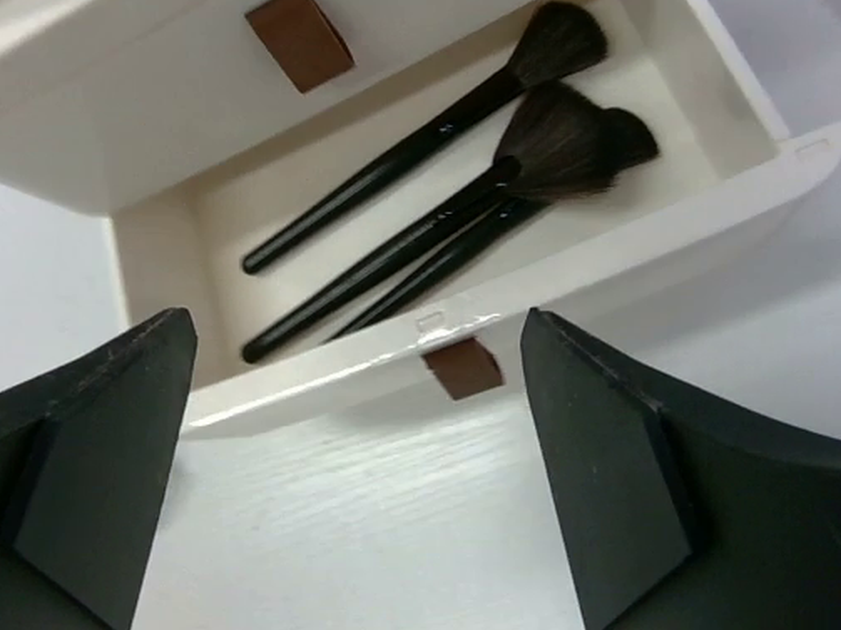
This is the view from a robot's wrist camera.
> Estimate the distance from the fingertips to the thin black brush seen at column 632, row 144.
16.1 centimetres.
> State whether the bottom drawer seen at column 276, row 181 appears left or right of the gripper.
Left.
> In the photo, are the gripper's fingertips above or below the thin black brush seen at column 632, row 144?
Below.
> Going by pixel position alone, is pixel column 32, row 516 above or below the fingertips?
Below.
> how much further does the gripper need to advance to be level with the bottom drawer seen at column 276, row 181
14.8 centimetres.
